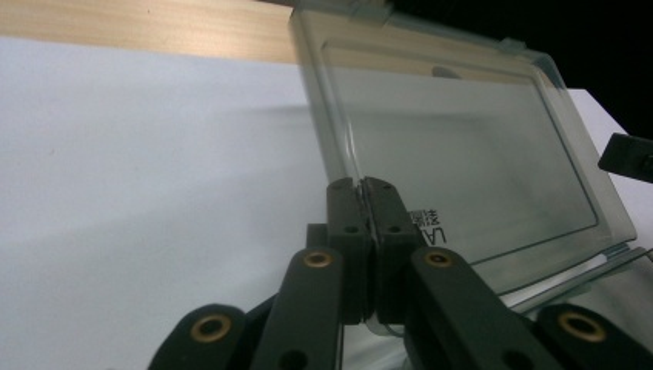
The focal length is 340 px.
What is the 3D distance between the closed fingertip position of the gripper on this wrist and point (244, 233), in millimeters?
53

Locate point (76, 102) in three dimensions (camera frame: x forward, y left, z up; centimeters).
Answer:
(13.6, 10.3, 3.4)

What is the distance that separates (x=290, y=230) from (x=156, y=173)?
5.9cm

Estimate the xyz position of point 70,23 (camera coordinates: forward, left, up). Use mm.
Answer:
(184, 143, 90)

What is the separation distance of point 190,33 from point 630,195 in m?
0.41

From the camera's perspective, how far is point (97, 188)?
0.12 meters

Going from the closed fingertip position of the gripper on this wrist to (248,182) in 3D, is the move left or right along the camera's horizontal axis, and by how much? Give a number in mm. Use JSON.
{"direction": "left", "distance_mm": 45}

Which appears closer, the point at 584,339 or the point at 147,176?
the point at 584,339

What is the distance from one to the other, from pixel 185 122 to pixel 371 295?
0.12 m

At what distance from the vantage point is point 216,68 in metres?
0.18

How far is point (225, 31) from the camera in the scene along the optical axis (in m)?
0.24

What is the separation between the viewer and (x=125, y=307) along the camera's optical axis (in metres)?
0.11

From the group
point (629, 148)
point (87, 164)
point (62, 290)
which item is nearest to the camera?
point (62, 290)

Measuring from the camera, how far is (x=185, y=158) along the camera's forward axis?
14.3 cm

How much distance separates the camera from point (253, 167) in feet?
0.51

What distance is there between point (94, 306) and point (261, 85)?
0.427 feet

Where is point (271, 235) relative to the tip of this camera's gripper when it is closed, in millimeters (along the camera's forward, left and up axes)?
(29, 33, -19)

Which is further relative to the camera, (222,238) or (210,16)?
(210,16)

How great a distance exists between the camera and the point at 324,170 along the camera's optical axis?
172 millimetres

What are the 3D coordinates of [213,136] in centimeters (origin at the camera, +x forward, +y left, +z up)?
(15.5, 5.3, 2.3)

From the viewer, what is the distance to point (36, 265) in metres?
0.10

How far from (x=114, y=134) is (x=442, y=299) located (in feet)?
0.45

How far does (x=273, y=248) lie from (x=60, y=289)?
0.229 ft

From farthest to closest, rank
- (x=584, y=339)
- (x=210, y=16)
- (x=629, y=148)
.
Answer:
1. (x=210, y=16)
2. (x=629, y=148)
3. (x=584, y=339)

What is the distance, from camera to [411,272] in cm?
7.2

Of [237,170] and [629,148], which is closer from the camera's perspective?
[237,170]

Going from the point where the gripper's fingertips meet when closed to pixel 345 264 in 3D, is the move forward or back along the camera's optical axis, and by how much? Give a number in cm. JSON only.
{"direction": "back", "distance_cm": 3.3}
